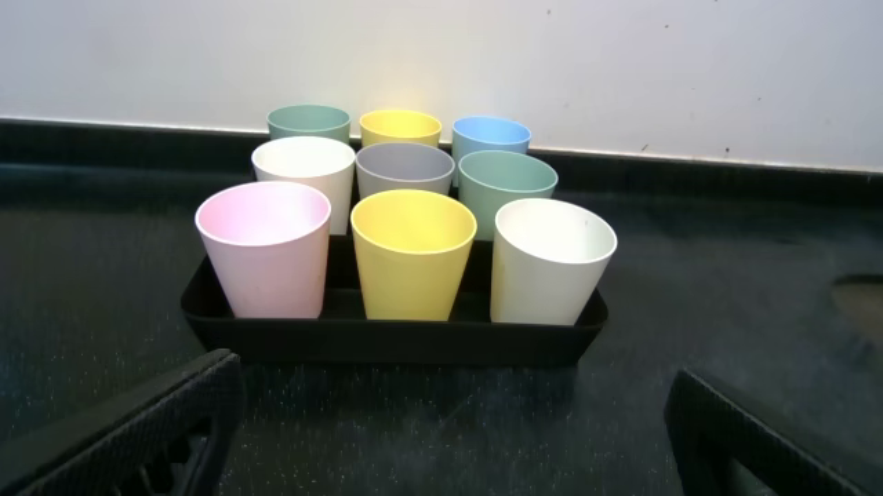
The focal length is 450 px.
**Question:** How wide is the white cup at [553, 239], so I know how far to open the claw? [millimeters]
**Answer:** 65

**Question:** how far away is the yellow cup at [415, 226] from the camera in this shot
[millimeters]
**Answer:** 300

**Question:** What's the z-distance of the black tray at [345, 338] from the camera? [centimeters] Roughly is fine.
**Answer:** 27

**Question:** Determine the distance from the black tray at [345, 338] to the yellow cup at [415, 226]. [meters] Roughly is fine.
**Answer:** 0.09

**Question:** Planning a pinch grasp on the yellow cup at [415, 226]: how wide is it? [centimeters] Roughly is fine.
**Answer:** 6

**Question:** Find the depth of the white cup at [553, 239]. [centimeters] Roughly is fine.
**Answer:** 31

